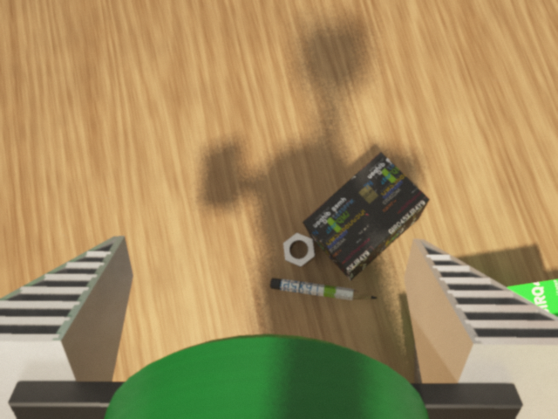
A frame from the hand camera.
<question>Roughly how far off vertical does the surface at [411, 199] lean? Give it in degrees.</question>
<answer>90</answer>
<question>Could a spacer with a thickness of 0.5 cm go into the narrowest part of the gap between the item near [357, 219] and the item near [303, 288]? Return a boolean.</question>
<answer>true</answer>
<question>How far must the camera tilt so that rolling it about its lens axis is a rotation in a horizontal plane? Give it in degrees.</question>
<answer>16</answer>
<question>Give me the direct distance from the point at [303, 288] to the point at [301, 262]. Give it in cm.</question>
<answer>2.3</answer>
